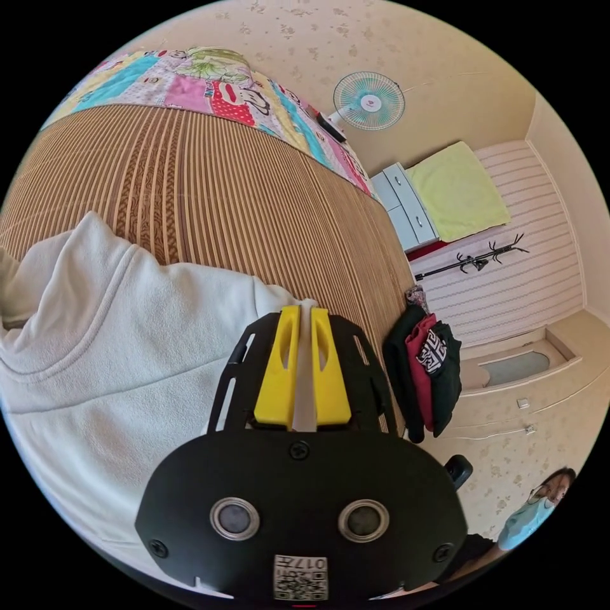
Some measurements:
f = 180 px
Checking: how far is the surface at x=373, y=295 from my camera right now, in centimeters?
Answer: I'd estimate 40.0 cm.
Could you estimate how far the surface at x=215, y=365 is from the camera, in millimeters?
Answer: It's about 127 mm away.
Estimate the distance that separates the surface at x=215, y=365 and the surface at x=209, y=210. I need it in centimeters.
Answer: ~16.2 cm
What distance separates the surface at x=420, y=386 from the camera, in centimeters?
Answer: The camera is 35.7 cm from the surface at x=420, y=386.
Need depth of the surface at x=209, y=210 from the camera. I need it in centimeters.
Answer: Somewhere near 16.2 cm.
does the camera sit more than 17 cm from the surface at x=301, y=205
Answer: yes
